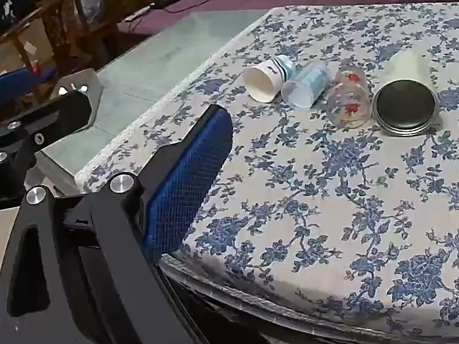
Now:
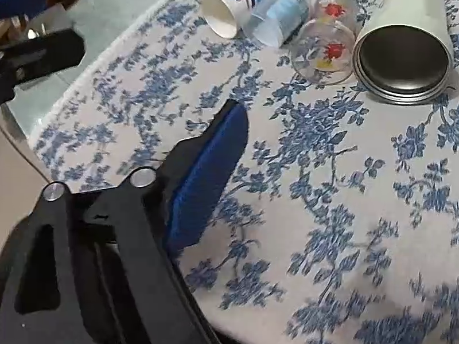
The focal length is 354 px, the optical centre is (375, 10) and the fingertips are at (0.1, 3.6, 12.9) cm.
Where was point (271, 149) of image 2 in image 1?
[317, 169]
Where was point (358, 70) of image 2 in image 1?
[375, 115]
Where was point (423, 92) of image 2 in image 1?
[418, 127]
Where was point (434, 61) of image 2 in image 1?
[426, 106]
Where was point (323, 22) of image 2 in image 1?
[347, 85]
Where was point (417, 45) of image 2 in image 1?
[415, 95]
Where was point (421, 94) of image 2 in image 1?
[418, 128]
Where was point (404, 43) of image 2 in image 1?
[406, 94]
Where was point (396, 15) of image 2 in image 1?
[400, 74]
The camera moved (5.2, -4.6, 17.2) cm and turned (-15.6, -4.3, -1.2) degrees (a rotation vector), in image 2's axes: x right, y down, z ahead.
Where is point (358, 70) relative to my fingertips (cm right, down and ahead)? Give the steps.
Same point in image 1: (375, 115)
Lens distortion: small
With the camera's turn undone = (375, 115) rotated by (15.6, 4.3, 1.2) degrees = (400, 16)
Disparity in y = 16 − 70 = -54 px
Pixels from centre = 16 − 10 = 6 px
Depth = (focal length × move down − pixels from centre × move ahead) / disparity = (354 × (-4.6) − 6 × 17.2) / (-54) = (-1628.4 − 103.2) / (-54) = -1731.6 / (-54) = 32.1 cm
Right of the camera = (x − centre x) × depth / focal length = (358 − 375) × 32.1 / 354 = -1.5 cm
Down from the camera = (y − centre y) × depth / focal length = (70 − 10) × 32.1 / 354 = 5.4 cm
From the fingertips = (right, down, depth) − fingertips = (-1.5, 5.4, 32.1) − (0.1, 3.6, 12.9) = (-1.6, 1.8, 19.2) cm
Is that point where the fingertips would close? no
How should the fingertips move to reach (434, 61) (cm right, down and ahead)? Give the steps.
Same point in image 1: (426, 106)
Lens distortion: too large to triangulate
Depth ≈ 33.9 cm
Right of the camera ≈ 5.8 cm
Down from the camera ≈ 4.9 cm
From the fingertips = (right, down, depth) − fingertips = (5.8, 4.9, 33.9) − (0.1, 3.6, 12.9) = (5.7, 1.3, 21.0) cm
Is that point where the fingertips would close? no
